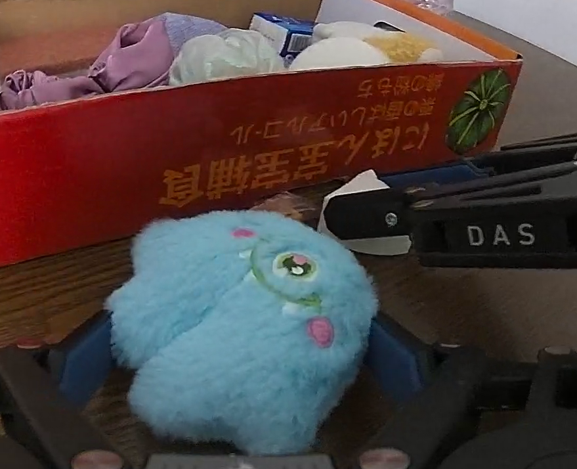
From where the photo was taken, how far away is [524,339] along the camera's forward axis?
191 mm

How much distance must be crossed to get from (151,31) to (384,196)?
0.548 ft

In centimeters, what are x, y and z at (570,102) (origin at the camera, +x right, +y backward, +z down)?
(30.6, -45.2, -13.4)

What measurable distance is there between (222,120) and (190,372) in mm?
105

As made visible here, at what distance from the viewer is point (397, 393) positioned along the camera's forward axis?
119 millimetres

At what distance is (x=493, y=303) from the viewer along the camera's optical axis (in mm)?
206

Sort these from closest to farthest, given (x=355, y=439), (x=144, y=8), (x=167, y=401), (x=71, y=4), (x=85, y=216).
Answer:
(x=167, y=401), (x=355, y=439), (x=85, y=216), (x=71, y=4), (x=144, y=8)

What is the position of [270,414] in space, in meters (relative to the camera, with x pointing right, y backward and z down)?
(-0.004, -0.122, 0.047)

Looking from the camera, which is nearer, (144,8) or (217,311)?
(217,311)

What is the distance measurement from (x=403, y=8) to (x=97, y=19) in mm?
245

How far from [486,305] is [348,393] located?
0.272 ft

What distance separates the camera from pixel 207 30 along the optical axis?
32.7cm

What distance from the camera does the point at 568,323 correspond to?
0.659ft

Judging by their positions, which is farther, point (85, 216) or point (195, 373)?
point (85, 216)

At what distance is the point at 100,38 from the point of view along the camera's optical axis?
31.7 centimetres

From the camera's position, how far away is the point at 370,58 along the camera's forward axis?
24.8 centimetres

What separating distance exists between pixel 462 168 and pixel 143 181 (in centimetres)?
13.7

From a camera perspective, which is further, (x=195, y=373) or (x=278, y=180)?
(x=278, y=180)

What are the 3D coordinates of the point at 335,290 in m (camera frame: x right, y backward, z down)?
(0.014, -0.141, 0.016)

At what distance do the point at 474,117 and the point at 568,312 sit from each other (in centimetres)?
13.5

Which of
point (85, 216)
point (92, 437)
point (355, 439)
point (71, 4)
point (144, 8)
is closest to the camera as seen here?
point (92, 437)

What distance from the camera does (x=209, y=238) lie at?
150mm

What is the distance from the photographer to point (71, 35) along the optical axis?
319 mm
